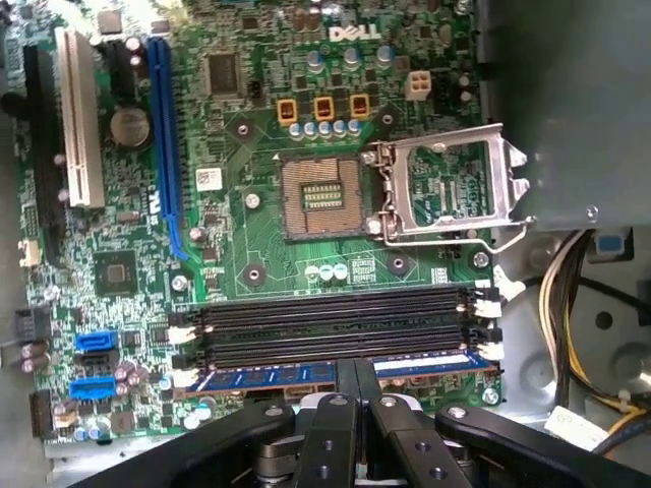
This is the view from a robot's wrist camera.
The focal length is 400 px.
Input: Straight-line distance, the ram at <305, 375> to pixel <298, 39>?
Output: 0.170 m.
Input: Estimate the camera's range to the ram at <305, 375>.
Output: 0.186 m.
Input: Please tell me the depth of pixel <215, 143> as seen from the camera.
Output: 0.209 m.
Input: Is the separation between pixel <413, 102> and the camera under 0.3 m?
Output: Yep.
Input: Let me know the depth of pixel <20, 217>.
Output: 0.209 m.
